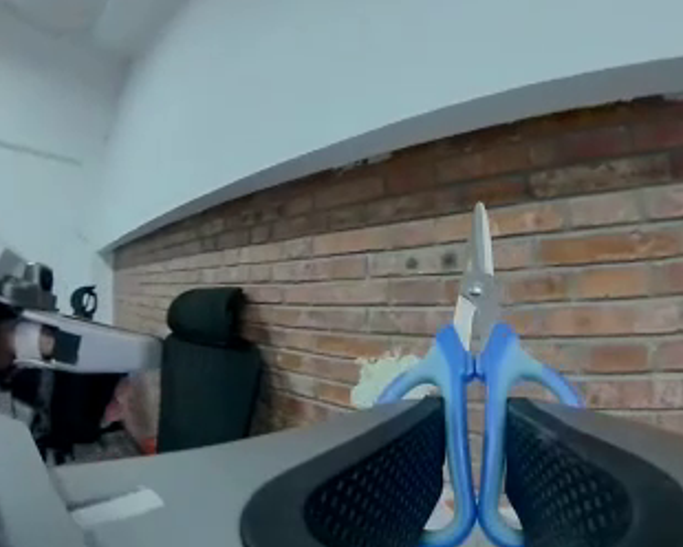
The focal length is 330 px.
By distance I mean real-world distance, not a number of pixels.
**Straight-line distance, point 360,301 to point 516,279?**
14.0 inches

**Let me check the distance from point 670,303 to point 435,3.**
25.5 inches

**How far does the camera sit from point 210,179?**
39.0 inches

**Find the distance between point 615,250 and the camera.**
15.0 inches

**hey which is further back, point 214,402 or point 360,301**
Point 214,402

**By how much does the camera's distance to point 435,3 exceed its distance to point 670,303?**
6.0 inches

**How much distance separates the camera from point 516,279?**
19.7 inches

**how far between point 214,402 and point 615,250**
42.4 inches

